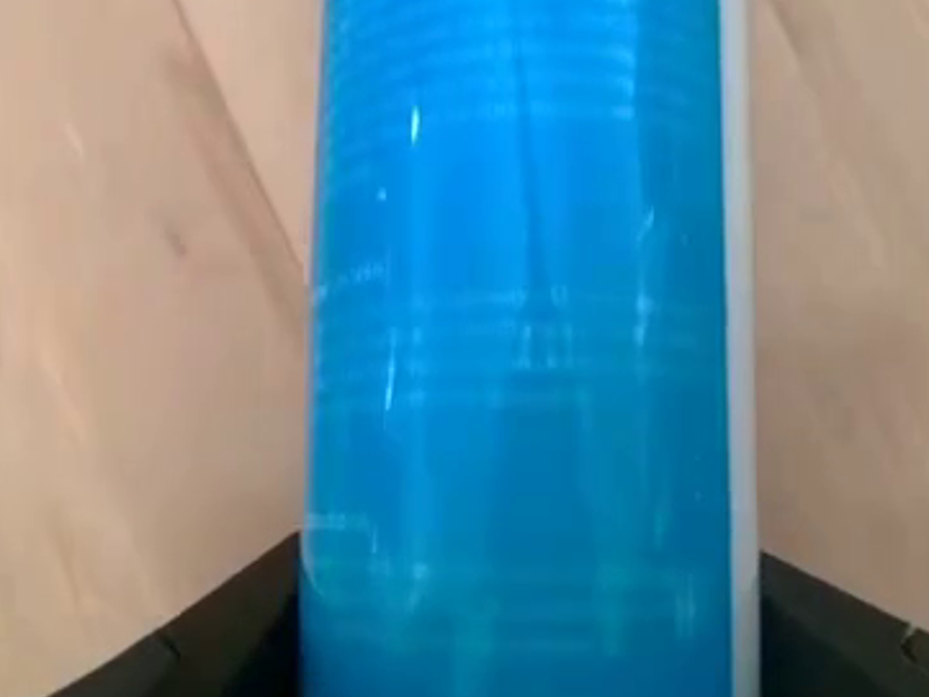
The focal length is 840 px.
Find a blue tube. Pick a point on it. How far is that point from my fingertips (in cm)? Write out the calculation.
Where the fingertips would meet: pixel (511, 572), depth ≈ 11.0 cm
Blue tube: pixel (533, 662), depth ≈ 7.6 cm
Ahead = object depth - fingertip depth = 7.6 - 11.0 = -3.4 cm
Right of the fingertips ≈ -0.1 cm
Down from the fingertips ≈ 0.2 cm
Total distance = √(ahead² + right² + down²) = √((-3.4)² + (-0.1)² + 0.2²) = 3.4 cm
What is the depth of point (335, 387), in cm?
8.6
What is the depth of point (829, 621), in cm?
7.7
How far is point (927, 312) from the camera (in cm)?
14.6
